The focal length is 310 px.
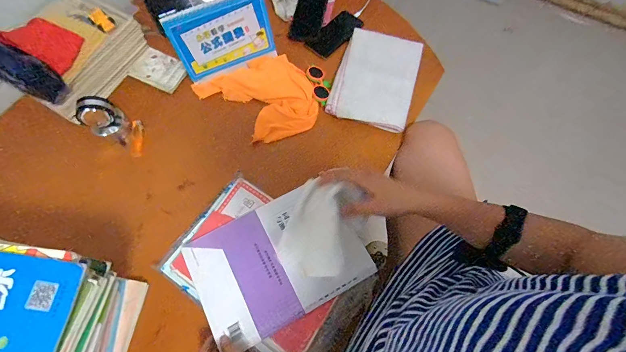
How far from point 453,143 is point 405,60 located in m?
0.22

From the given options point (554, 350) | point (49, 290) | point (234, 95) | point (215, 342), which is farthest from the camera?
point (234, 95)

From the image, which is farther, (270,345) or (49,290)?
(270,345)

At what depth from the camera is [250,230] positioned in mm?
572

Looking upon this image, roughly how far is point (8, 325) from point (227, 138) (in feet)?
1.46

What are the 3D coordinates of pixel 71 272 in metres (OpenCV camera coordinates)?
(-0.287, 0.114, 0.364)

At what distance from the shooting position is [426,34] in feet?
2.48

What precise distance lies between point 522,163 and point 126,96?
90.2cm

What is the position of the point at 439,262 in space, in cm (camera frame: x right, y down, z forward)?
(19.5, 13.3, 47.4)

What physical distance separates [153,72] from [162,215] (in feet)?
1.11

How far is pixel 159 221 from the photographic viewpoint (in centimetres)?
62.1

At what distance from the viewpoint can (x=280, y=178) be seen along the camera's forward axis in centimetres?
68.0

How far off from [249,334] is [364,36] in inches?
25.93

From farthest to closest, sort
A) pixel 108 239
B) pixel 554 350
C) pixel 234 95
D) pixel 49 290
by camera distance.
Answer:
pixel 234 95, pixel 108 239, pixel 49 290, pixel 554 350

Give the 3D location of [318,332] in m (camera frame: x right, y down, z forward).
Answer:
(0.009, 0.266, 0.521)

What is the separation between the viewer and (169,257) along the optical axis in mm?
562

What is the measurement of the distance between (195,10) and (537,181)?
77.2cm

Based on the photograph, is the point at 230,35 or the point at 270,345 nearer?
the point at 270,345

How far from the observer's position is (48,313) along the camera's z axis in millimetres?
347

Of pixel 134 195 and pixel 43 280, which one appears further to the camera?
pixel 134 195

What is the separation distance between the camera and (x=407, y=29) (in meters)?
0.81

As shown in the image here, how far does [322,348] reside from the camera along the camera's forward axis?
0.52 m

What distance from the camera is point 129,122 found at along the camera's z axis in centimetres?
68.7
